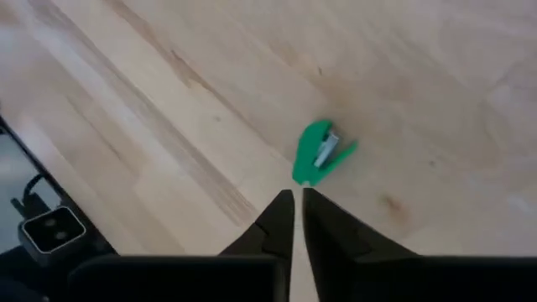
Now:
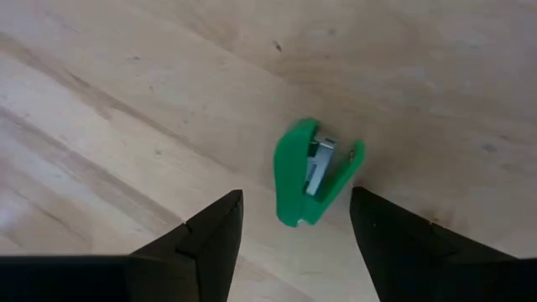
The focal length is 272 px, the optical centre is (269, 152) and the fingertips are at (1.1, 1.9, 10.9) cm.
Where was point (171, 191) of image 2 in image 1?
[217, 148]
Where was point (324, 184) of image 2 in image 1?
[326, 162]
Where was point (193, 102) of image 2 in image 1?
[252, 90]
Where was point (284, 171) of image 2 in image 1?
[305, 147]
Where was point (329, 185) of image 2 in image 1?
[328, 163]
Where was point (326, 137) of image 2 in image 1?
[335, 131]
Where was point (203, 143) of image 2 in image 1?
[252, 119]
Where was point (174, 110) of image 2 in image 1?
[239, 92]
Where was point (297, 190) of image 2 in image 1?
[308, 161]
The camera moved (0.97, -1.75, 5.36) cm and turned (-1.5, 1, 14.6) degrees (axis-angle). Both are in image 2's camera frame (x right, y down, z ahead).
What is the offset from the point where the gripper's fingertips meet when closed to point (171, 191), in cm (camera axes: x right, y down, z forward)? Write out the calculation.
In image 1: (217, 148)
Lens distortion: small
With the camera's turn undone = (217, 148) rotated by (1.5, -1, -14.6) degrees = (212, 155)
Disparity in x = 212 - 171 = 41 px
Pixels from centre = 212 - 269 = -57 px
Depth = (focal length * move right - pixels from centre * move ahead) / disparity = (272 * 0.97 - (-57) * 5.36) / 41 = (263.84 - (-305.52)) / 41 = 569.36 / 41 = 13.9 cm
Right of the camera = (x - centre x) * depth / focal length = (171 - 269) * 13.9 / 272 = -5.0 cm
Down from the camera = (y - centre y) * depth / focal length = (191 - 152) * 13.9 / 272 = 2.0 cm
From the fingertips = (right, down, depth) - fingertips = (-5.0, 2.0, 13.9) - (1.1, 1.9, 10.9) = (-6.1, 0.1, 3.0) cm
Between the fingers? no
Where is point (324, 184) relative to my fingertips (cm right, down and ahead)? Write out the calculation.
In image 1: (326, 162)
Lens distortion: small
With the camera's turn undone = (326, 162) rotated by (1.5, -1, -14.6) degrees = (321, 141)
Disparity in y = 141 - 184 = -43 px
Pixels from centre = 141 - 152 = -11 px
Depth = (focal length * move down - pixels from centre * move ahead) / disparity = (272 * (-1.75) - (-11) * 5.36) / (-43) = (-476 - (-58.96)) / (-43) = -417.04 / (-43) = 9.7 cm
Right of the camera = (x - centre x) * depth / focal length = (324 - 269) * 9.7 / 272 = 2.0 cm
Down from the camera = (y - centre y) * depth / focal length = (184 - 152) * 9.7 / 272 = 1.1 cm
From the fingertips = (right, down, depth) - fingertips = (2.0, 1.1, 9.7) - (1.1, 1.9, 10.9) = (0.9, -0.8, -1.2) cm
Between the fingers? maybe
